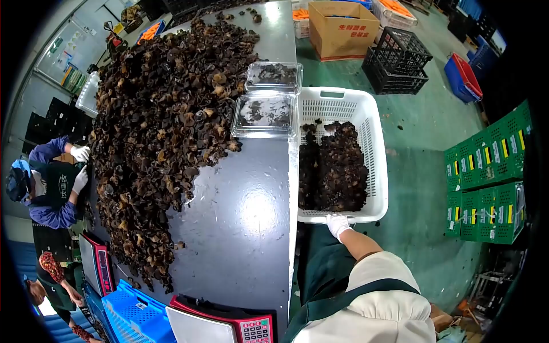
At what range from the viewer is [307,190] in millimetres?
868

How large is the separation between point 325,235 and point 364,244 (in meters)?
0.241

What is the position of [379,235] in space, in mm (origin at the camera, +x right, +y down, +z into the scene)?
(791, 440, 1012)

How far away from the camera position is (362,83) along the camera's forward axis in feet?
3.958

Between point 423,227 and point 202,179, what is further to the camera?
point 423,227

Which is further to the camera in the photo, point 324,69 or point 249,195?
point 324,69

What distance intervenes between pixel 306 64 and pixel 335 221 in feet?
4.644

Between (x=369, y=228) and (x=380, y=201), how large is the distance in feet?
1.803

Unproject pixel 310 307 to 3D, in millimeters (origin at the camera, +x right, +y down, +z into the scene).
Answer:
(60, 191, 192)

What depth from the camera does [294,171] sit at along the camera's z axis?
0.450 meters

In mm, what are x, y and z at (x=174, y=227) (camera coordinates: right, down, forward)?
(-294, 167, 477)

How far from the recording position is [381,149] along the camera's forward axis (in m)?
0.632

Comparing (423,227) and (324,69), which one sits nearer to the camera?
(423,227)

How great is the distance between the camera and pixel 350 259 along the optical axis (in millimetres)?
409

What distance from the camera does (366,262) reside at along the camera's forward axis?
0.240 metres

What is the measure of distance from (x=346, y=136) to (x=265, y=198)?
664mm

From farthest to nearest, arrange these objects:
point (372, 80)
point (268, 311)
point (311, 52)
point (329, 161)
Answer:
point (311, 52) → point (372, 80) → point (329, 161) → point (268, 311)

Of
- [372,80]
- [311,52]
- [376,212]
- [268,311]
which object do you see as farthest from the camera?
[311,52]

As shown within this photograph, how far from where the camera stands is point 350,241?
410 mm

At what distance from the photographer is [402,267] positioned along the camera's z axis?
190 millimetres

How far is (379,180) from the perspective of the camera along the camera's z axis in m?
0.641

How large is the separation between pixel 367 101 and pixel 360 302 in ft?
2.581

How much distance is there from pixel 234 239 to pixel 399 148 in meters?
1.352
